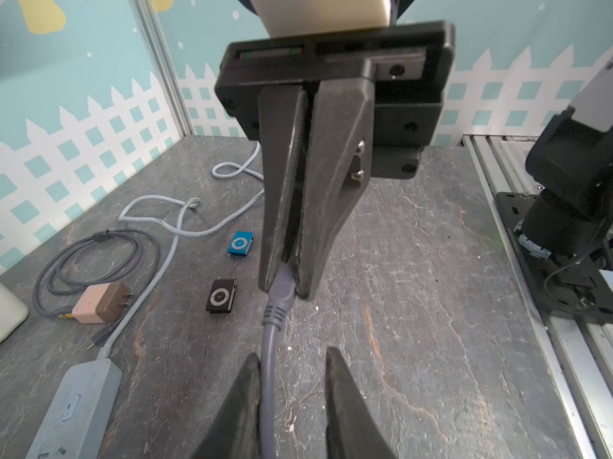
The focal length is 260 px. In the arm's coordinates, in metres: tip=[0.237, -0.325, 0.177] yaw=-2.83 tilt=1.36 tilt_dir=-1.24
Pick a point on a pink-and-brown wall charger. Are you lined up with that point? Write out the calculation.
Pink-and-brown wall charger: pixel (100, 304)
Going straight down, the gripper lands at: (290, 367)
Error right in the picture ≈ -0.242 m
Error up in the picture ≈ 0.138 m
Picture right, in the arm's axes = (cos(yaw), sin(yaw)) = (cos(-2.83), sin(-2.83)) = (-0.952, -0.307)
Picture up, in the arm's axes = (-sin(yaw), cos(yaw)) = (0.307, -0.952)
Move = error right × picture right + error up × picture up = -0.242 × (-0.952, -0.307) + 0.138 × (0.307, -0.952) = (0.273, -0.057) m
Goal = tip + move = (0.237, -0.325) + (0.273, -0.057) = (0.510, -0.382) m
Distance to move = √(0.273² + (-0.057)²) = 0.279 m
Lined up (within 0.02 m)? 0.279 ≥ 0.02, so no
